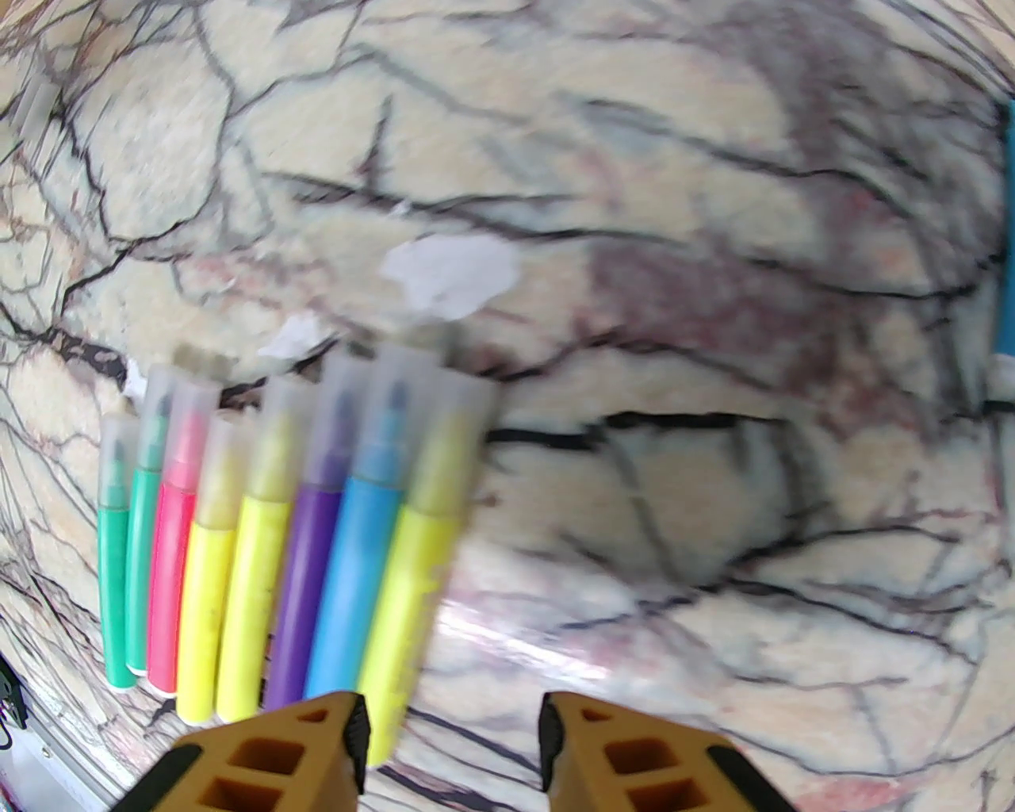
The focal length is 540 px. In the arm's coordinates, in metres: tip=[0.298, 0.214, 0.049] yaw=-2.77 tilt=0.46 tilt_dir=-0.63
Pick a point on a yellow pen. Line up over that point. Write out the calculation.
Yellow pen: at (431, 517)
Spot straight below the gripper: (513, 575)
Offset right in the image ~ -0.018 m
Offset up in the image ~ 0.019 m
Image right, in the arm's axes = (cos(yaw), sin(yaw)) = (cos(-2.77), sin(-2.77)) = (-0.932, -0.363)
Image up, in the arm's axes = (-sin(yaw), cos(yaw)) = (0.363, -0.932)
Move = offset right * image right + offset up * image up = -0.018 * (-0.932, -0.363) + 0.019 * (0.363, -0.932) = (0.024, -0.011) m
Target = tip + move = (0.298, 0.214) + (0.024, -0.011) = (0.322, 0.203) m
Length of the move = sqrt(0.024**2 + (-0.011)**2) = 0.026 m
Lined up before the move (within 0.02 m)? 0.026 >= 0.02, so no
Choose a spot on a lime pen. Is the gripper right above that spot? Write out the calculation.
Lime pen: at (280, 435)
Spot straight below the gripper: (513, 575)
Offset right in the image ~ -0.064 m
Offset up in the image ~ 0.037 m
Image right, in the arm's axes = (cos(yaw), sin(yaw)) = (cos(-2.77), sin(-2.77)) = (-0.932, -0.363)
Image up, in the arm's axes = (-sin(yaw), cos(yaw)) = (0.363, -0.932)
Move = offset right * image right + offset up * image up = -0.064 * (-0.932, -0.363) + 0.037 * (0.363, -0.932) = (0.073, -0.011) m
Target = tip + move = (0.298, 0.214) + (0.073, -0.011) = (0.371, 0.203) m
Length of the move = sqrt(0.073**2 + (-0.011)**2) = 0.074 m
Lined up (within 0.02 m)? 0.074 >= 0.02, so no
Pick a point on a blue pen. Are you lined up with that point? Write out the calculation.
Blue pen: at (403, 376)
Spot straight below the gripper: (513, 575)
Offset right in the image ~ -0.027 m
Offset up in the image ~ 0.054 m
Image right, in the arm's axes = (cos(yaw), sin(yaw)) = (cos(-2.77), sin(-2.77)) = (-0.932, -0.363)
Image up, in the arm's axes = (-sin(yaw), cos(yaw)) = (0.363, -0.932)
Move = offset right * image right + offset up * image up = -0.027 * (-0.932, -0.363) + 0.054 * (0.363, -0.932) = (0.045, -0.041) m
Target = tip + move = (0.298, 0.214) + (0.045, -0.041) = (0.343, 0.173) m
Length of the move = sqrt(0.045**2 + (-0.041)**2) = 0.061 m
Lined up (within 0.02 m)? 0.061 >= 0.02, so no
